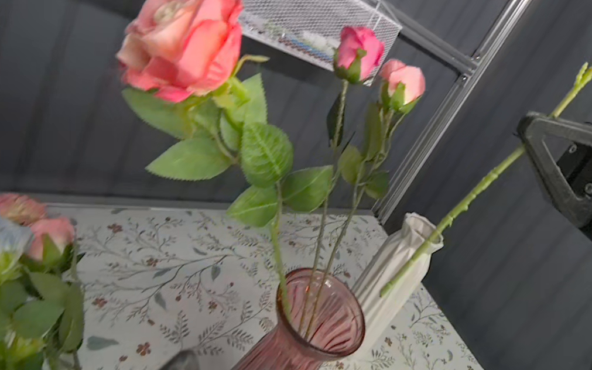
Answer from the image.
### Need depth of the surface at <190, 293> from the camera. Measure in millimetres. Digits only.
645

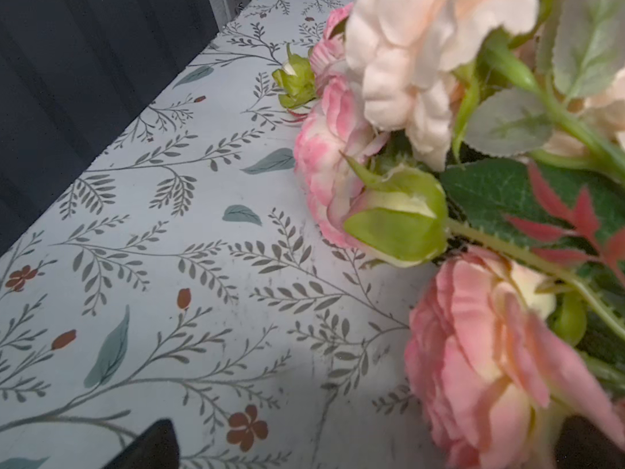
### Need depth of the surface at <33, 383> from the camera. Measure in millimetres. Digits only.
175

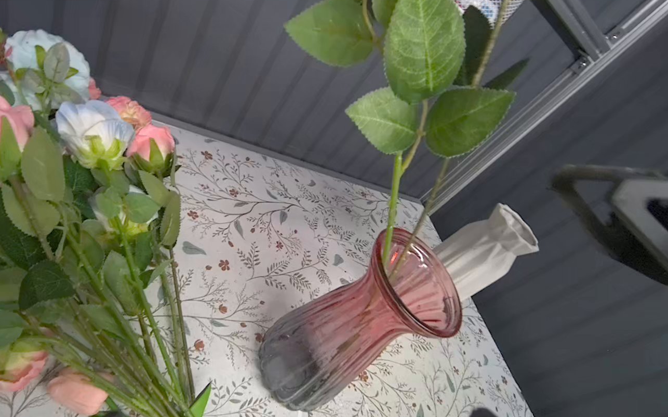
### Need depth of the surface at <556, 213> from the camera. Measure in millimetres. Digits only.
793

